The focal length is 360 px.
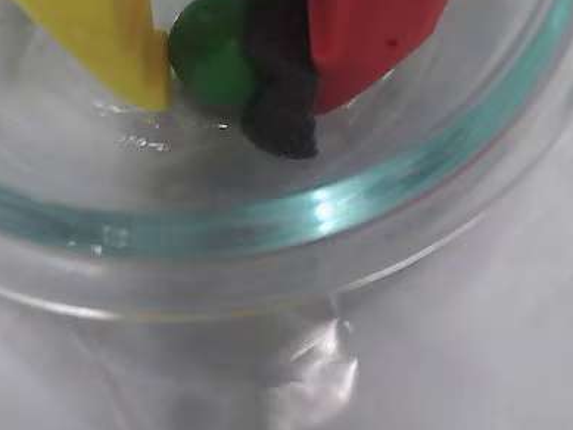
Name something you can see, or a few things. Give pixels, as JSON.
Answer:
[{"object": "round clear glass dish", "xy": [202, 230]}, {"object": "green pill", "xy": [205, 46]}]

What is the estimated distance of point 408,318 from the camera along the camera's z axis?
4.94 inches

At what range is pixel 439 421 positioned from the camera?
0.119m

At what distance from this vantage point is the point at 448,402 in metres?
0.121

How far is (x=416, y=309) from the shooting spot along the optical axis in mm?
127

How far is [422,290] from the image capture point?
0.128 metres
